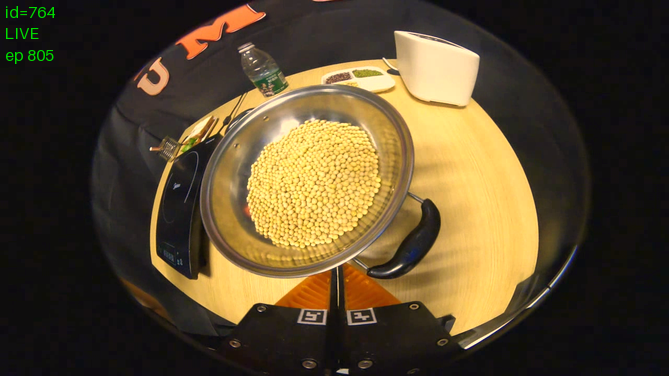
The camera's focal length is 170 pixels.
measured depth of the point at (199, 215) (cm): 22
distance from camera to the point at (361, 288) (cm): 9
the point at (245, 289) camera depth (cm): 19
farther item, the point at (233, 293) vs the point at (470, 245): point at (233, 293)
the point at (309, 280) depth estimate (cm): 11
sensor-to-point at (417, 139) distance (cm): 21
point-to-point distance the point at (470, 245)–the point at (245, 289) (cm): 32
